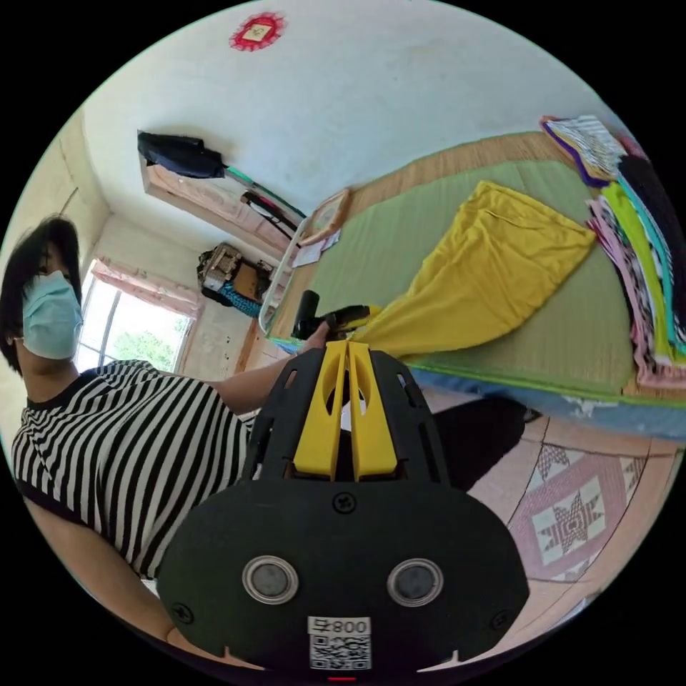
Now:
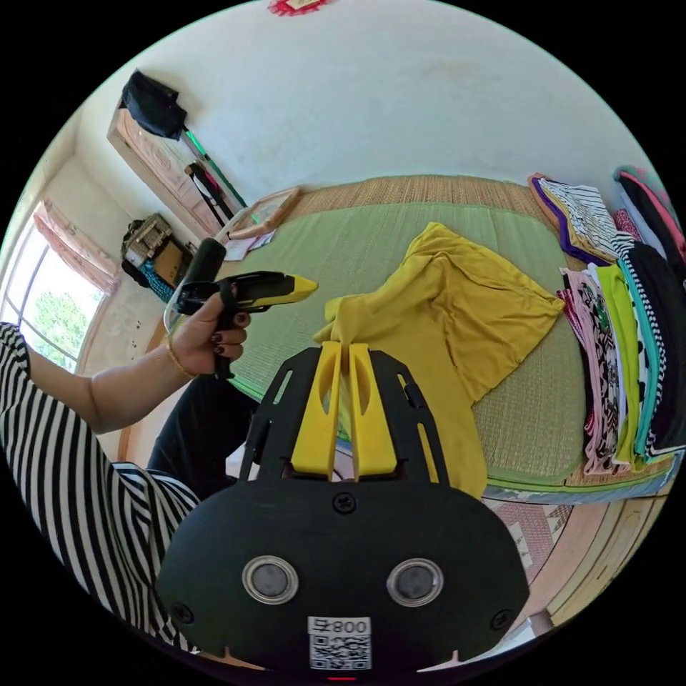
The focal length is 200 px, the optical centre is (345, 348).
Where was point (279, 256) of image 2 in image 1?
[350, 249]
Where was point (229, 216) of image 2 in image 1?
[294, 229]
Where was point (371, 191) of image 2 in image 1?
[412, 174]
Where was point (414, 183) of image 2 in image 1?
[446, 157]
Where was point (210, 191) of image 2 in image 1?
[269, 211]
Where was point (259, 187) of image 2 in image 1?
[312, 198]
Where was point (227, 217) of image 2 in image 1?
[292, 230]
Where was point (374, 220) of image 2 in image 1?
[421, 199]
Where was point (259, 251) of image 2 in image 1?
[331, 250]
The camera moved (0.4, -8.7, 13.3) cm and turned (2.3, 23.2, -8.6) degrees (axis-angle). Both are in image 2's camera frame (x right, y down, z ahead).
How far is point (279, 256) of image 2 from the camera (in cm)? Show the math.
Same point in image 1: (350, 249)
Lens distortion: too large to triangulate
Depth by eye ≈ 75.0 cm
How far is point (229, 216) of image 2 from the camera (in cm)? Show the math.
Same point in image 1: (294, 229)
Lens distortion: too large to triangulate
Depth by eye ≈ 115.1 cm
